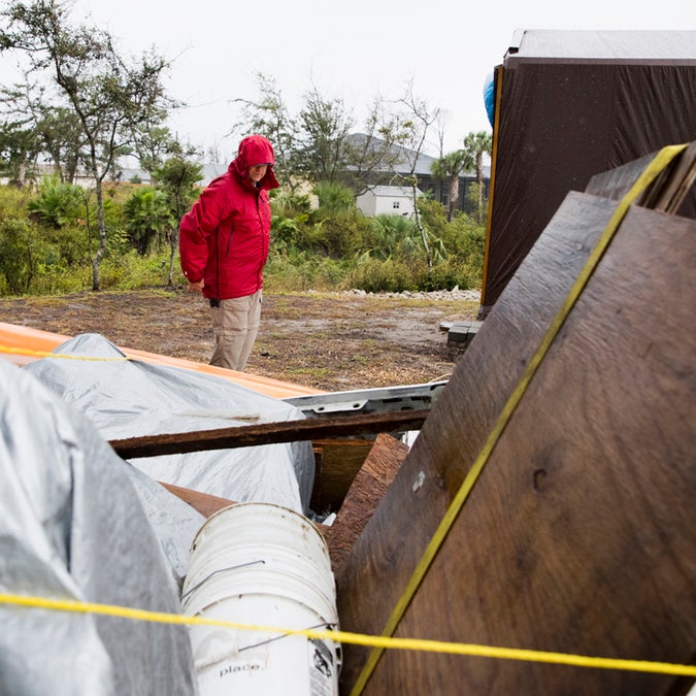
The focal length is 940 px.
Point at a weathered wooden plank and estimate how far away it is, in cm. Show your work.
Location: (463, 424)
Edges: (344, 688), (589, 197)
Size in pixels = √((589 - 344)² + (688 - 197)²) = 549 px
Real size ≈ 91.8 cm
Distance from the camera = focal length × real size / size in pixels = 940 × 91.8 / 549 = 157.2 cm
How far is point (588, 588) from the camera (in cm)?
107.8
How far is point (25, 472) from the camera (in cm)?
101.0
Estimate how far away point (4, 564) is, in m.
0.975
